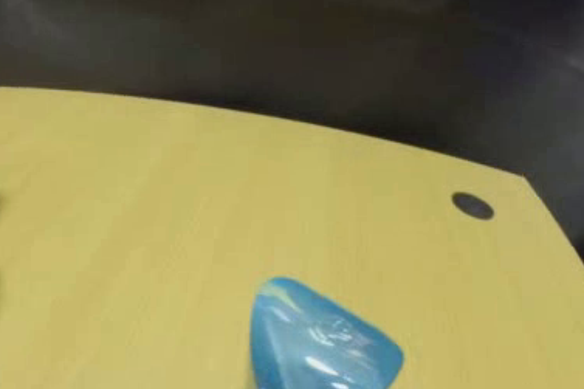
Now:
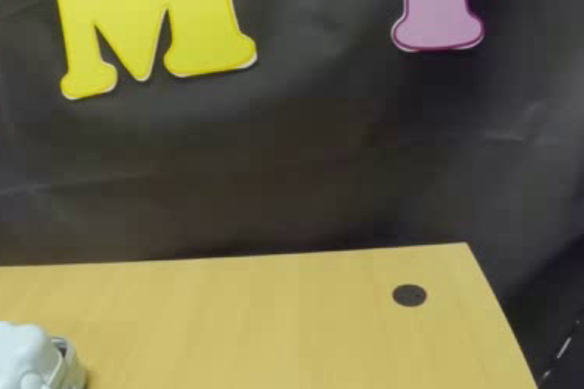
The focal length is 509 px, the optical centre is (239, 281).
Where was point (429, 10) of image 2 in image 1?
out of view
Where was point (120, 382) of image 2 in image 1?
[45, 202]
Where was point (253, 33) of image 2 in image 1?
out of view
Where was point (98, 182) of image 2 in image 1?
out of view
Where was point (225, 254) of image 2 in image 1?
[223, 99]
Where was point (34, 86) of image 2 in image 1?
out of view
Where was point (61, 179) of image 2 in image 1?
out of view
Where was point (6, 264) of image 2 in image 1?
out of view
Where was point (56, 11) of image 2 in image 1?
out of view
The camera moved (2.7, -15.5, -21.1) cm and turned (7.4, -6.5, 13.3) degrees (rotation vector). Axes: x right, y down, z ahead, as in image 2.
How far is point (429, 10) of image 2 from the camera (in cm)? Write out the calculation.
Match in image 1: out of view, so can't triangulate
Depth by eye: about 64.7 cm
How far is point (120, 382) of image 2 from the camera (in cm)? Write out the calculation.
Match in image 1: (45, 202)
Lens distortion: too large to triangulate
Depth by eye: about 72.9 cm
